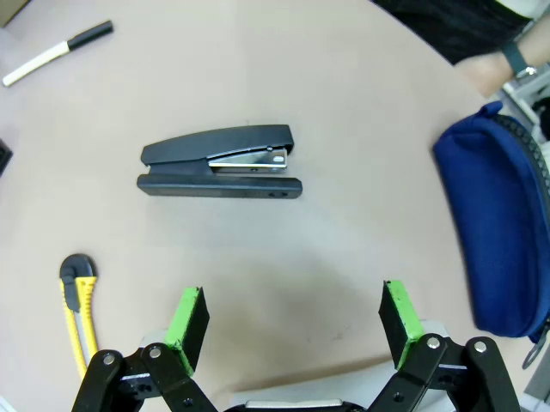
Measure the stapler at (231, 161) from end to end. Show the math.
Real span ≈ 10.8 cm
Endpoints: (142, 161), (286, 161)
Span in the image = 286 − 142 = 144 px
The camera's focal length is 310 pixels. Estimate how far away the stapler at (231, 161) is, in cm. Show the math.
Distance = focal length × real span / span in the image = 310 × 10.8 / 144 = 23.2 cm
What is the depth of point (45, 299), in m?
0.219
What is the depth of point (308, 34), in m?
0.272
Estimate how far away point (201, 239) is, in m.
0.242
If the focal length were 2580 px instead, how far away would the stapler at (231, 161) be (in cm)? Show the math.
Distance = focal length × real span / span in the image = 2580 × 10.8 / 144 = 193.5 cm
